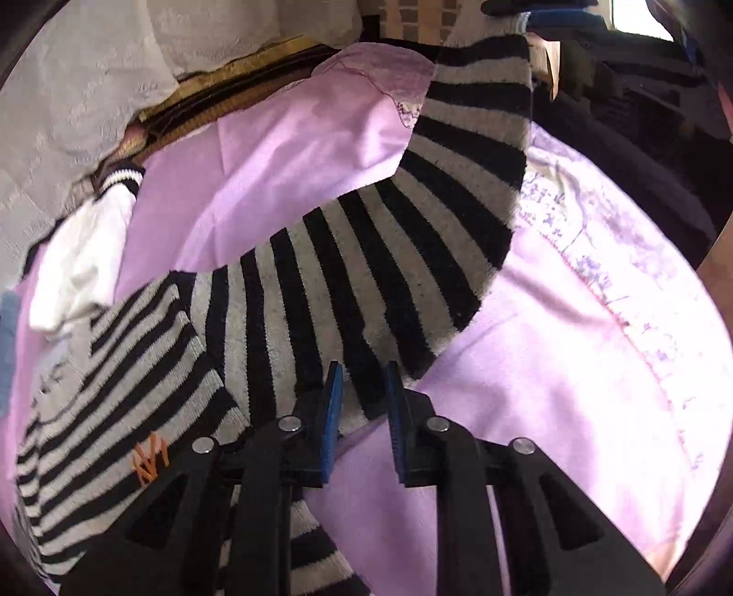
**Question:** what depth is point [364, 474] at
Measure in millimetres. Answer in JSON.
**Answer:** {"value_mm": 113}

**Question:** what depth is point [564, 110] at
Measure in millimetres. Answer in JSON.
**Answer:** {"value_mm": 249}

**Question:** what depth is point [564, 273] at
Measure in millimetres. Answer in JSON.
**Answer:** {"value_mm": 158}

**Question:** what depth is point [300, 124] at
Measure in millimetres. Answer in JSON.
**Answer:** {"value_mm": 298}

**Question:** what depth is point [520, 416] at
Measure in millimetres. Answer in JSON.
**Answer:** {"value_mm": 117}

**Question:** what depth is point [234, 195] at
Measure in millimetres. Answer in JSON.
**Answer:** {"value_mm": 244}

